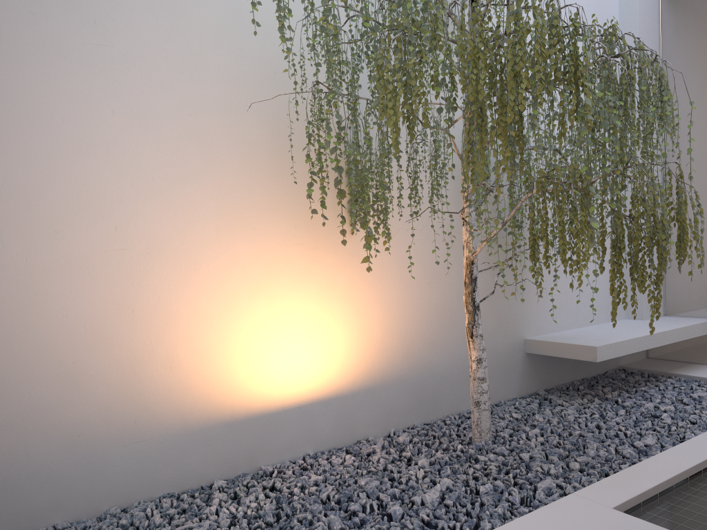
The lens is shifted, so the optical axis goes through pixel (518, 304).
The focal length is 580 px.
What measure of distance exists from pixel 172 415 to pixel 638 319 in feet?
11.2

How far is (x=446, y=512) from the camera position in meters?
2.40

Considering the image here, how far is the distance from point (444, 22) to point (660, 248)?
1342mm

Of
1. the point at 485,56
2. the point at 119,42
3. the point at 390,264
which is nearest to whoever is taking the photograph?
the point at 485,56

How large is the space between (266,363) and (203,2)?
5.81 ft

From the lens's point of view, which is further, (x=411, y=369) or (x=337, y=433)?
(x=411, y=369)

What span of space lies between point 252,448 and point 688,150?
2592 mm

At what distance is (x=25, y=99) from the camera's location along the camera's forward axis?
2.34m

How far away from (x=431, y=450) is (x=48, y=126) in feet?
7.41

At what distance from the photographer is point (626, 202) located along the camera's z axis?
4.85 meters

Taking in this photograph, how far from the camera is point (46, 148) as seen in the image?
2393mm

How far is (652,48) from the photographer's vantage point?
475 cm

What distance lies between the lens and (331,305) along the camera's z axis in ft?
10.6

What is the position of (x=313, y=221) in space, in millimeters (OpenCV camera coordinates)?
(-1109, -446, 3144)

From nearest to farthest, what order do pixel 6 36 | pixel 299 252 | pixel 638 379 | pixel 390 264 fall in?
pixel 6 36
pixel 299 252
pixel 390 264
pixel 638 379

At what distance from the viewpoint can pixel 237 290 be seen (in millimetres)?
2903

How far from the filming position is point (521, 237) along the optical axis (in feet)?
13.6

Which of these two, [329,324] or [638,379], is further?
[638,379]

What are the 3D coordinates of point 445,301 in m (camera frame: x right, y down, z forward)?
(-0.46, -0.01, 3.73)

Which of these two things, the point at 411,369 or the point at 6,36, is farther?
the point at 411,369

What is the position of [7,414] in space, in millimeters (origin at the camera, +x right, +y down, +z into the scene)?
(-2053, 446, 2347)

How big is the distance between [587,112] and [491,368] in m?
2.20

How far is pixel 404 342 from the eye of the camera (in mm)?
3547
